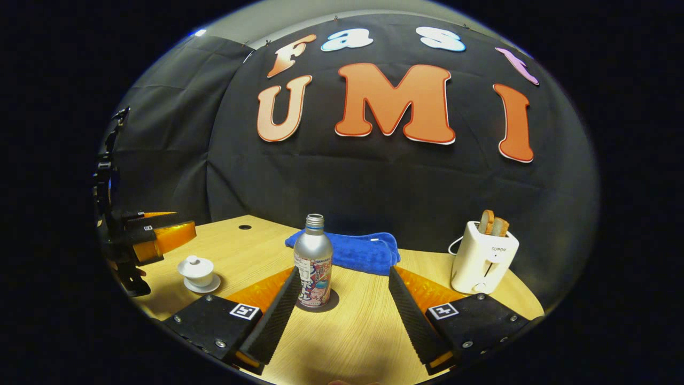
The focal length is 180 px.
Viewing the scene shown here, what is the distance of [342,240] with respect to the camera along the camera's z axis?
55.0cm

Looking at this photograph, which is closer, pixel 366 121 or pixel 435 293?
pixel 435 293

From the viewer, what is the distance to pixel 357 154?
0.500 metres

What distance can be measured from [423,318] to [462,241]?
420 millimetres

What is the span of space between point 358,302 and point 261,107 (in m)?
0.867

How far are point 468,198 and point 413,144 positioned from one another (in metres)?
0.235

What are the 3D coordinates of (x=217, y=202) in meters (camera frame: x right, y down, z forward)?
(-0.686, 0.031, 0.754)

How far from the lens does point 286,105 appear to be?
563mm

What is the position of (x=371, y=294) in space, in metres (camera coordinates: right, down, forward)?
(0.057, 0.229, 0.301)

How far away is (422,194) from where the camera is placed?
45.8cm

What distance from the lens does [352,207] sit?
0.555 metres

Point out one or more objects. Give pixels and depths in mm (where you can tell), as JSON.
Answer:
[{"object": "dark round coaster", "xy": [327, 306], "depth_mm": 254}, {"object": "blue towel", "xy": [352, 251], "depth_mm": 483}, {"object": "white toaster", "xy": [482, 256], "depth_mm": 228}, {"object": "teacup", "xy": [197, 269]}, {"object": "silver water bottle", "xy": [313, 262]}]

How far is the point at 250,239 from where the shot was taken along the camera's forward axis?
0.502 m

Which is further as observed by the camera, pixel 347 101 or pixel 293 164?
pixel 293 164

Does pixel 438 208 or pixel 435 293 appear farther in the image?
pixel 438 208

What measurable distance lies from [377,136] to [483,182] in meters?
0.347

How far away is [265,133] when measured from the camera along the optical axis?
61.8cm

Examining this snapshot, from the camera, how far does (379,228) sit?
546mm
